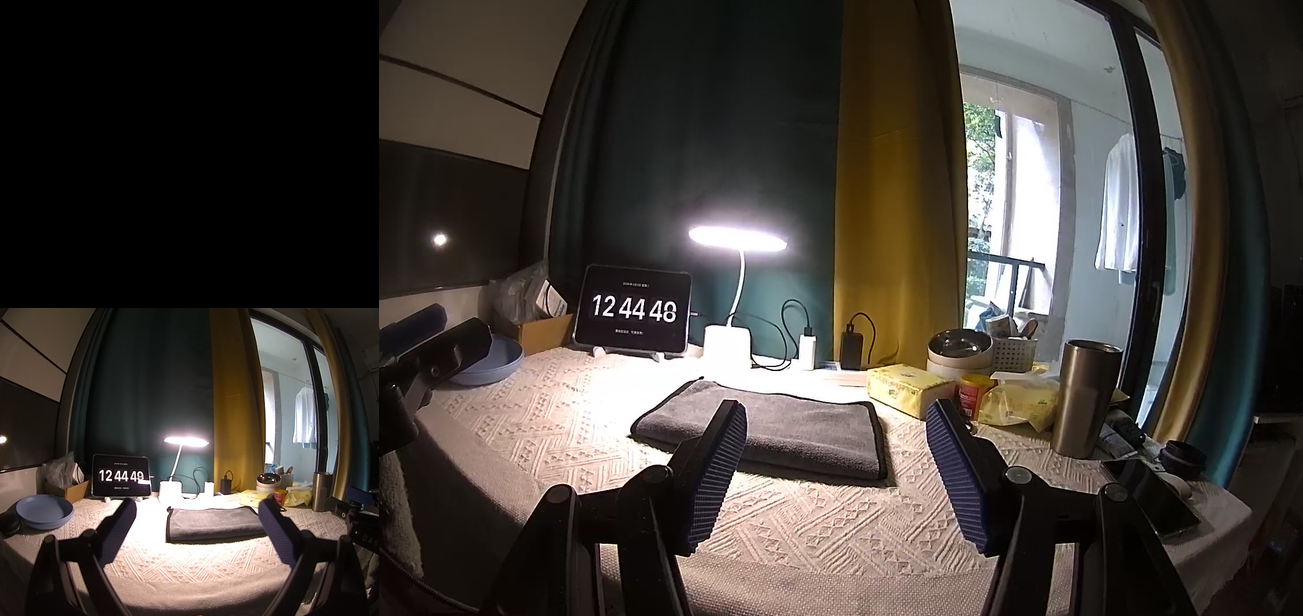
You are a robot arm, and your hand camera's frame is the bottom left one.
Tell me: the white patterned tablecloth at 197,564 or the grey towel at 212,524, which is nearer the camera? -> the white patterned tablecloth
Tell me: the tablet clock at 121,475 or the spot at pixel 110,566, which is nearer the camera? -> the spot at pixel 110,566
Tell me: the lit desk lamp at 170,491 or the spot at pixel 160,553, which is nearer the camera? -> the spot at pixel 160,553
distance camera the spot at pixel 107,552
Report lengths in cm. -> 6.7cm
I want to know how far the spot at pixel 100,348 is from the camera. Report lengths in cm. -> 56.0cm
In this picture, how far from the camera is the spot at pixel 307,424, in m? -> 1.589m
